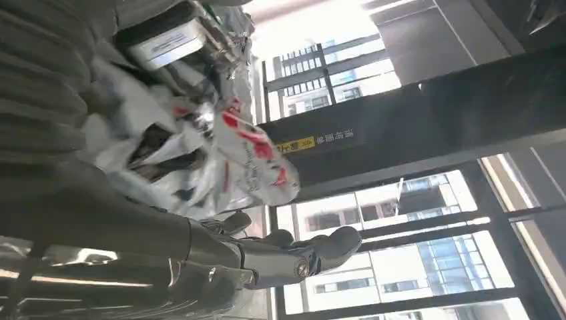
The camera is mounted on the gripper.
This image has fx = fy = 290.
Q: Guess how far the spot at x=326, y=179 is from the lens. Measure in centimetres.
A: 39.7 cm
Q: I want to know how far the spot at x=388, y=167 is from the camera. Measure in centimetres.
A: 38.3 cm
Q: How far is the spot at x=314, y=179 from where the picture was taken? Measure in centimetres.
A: 39.9 cm
